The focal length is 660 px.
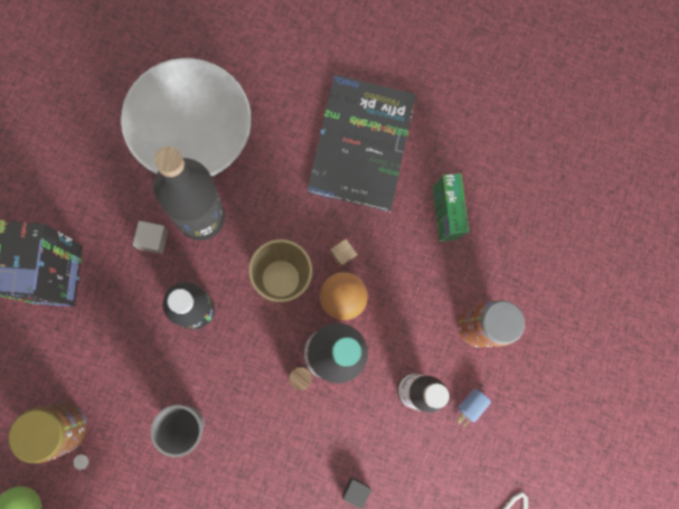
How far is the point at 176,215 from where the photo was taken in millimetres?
847

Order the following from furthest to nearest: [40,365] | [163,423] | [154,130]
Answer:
1. [154,130]
2. [40,365]
3. [163,423]

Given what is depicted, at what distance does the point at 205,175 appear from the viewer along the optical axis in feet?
2.738

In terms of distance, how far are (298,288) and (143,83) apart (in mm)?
394

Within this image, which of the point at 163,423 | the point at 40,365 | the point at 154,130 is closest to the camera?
the point at 163,423

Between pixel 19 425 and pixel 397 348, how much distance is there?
1.772 ft

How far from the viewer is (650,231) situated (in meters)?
1.090

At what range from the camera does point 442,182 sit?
39.57 inches

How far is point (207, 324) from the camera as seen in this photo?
1003 mm

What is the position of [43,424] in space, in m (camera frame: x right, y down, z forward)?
(-0.388, 0.223, 0.860)

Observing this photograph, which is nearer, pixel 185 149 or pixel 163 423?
pixel 163 423

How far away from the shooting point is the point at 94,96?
3.425 feet

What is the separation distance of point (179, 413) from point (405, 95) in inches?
24.17

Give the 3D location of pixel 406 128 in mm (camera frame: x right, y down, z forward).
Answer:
(109, -206, 1068)

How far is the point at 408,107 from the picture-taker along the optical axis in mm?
1074

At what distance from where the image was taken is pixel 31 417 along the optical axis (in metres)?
0.860

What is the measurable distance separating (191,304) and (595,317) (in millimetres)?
640

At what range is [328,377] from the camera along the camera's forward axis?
812mm

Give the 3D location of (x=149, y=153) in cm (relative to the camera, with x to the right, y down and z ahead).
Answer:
(-29.4, -15.6, 101.5)

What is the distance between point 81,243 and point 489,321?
622mm

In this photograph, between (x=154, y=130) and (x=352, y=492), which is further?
(x=154, y=130)

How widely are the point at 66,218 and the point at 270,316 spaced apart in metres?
0.347
